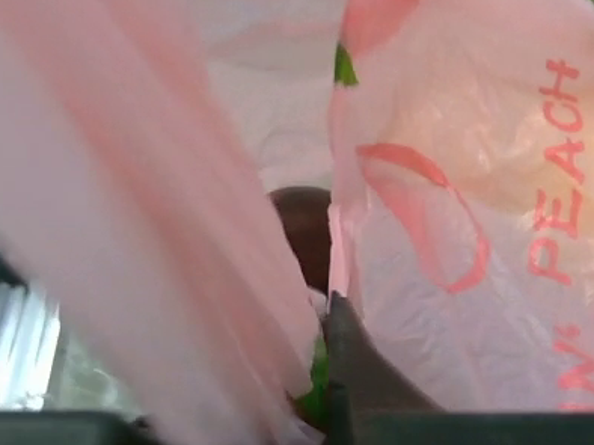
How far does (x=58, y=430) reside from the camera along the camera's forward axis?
35mm

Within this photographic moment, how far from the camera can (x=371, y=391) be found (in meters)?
0.086

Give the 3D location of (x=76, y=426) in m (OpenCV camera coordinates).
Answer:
(-0.013, 0.012, 0.035)

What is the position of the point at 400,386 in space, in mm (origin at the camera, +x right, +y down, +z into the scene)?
(16, 25, 89)

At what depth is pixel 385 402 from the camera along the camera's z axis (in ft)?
0.268

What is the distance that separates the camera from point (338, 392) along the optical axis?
86 mm

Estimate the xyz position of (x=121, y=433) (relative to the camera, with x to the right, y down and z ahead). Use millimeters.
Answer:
(-10, 12, 35)

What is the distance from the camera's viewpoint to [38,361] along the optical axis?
0.433m

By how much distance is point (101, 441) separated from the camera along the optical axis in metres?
0.034

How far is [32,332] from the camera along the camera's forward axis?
0.454 metres

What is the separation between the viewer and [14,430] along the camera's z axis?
0.035 metres

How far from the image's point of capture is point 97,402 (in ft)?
1.271
